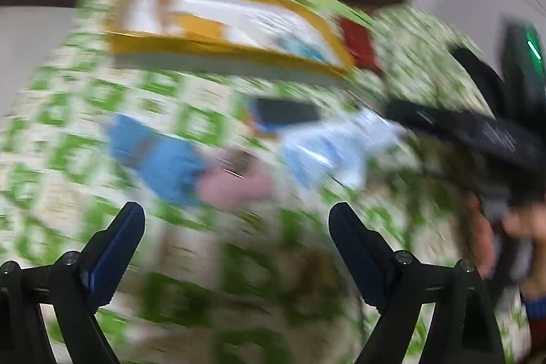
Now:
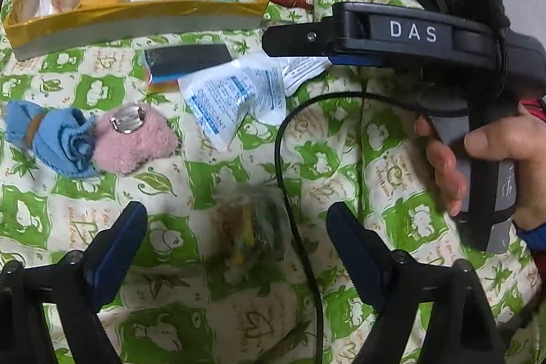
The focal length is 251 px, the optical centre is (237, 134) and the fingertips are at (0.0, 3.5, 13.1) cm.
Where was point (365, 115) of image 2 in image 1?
[421, 188]
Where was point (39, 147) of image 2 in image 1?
[146, 169]
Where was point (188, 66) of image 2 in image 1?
[285, 119]
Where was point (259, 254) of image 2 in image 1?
[329, 294]
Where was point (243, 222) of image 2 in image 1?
[322, 267]
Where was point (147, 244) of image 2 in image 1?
[236, 274]
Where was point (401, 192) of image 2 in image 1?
[439, 257]
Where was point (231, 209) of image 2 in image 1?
[312, 255]
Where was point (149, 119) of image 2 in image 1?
[255, 166]
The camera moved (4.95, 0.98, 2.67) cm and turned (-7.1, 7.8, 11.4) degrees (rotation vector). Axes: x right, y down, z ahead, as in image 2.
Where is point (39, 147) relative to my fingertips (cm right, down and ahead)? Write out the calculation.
Match in image 1: (146, 169)
Lens distortion: too large to triangulate
Depth ≈ 12.4 cm
Right of the camera ≈ -12.7 cm
Down from the camera ≈ 0.8 cm
Offset = (right, down, depth) - fingertips = (-12.7, 0.8, 12.4) - (0.0, 3.5, 13.1) = (-12.7, -2.7, -0.7) cm
Between the fingers? no
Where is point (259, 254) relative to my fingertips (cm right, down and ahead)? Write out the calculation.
Match in image 1: (329, 294)
Lens distortion: too large to triangulate
Depth ≈ 13.5 cm
Right of the camera ≈ 1.3 cm
Down from the camera ≈ 7.1 cm
Offset = (right, down, depth) - fingertips = (1.3, 7.1, 13.5) - (0.0, 3.5, 13.1) = (1.3, 3.6, 0.4) cm
Between the fingers? no
